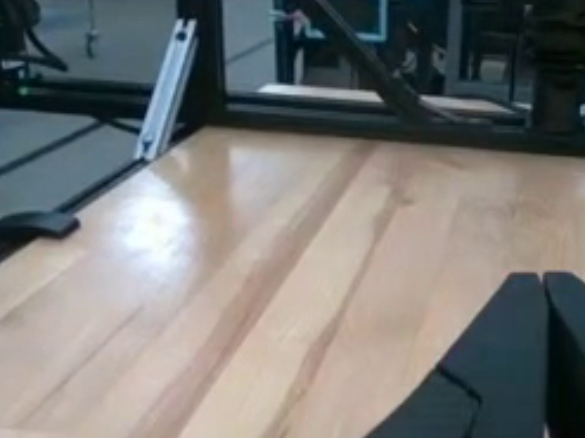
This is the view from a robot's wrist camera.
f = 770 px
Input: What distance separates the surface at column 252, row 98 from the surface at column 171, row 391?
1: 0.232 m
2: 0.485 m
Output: 2
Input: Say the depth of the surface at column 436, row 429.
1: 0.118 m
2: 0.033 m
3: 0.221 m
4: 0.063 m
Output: 4
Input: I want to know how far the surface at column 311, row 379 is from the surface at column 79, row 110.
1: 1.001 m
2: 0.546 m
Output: 2
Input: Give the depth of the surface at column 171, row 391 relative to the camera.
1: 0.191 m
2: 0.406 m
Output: 2
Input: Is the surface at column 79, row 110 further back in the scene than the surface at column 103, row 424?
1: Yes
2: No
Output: 1
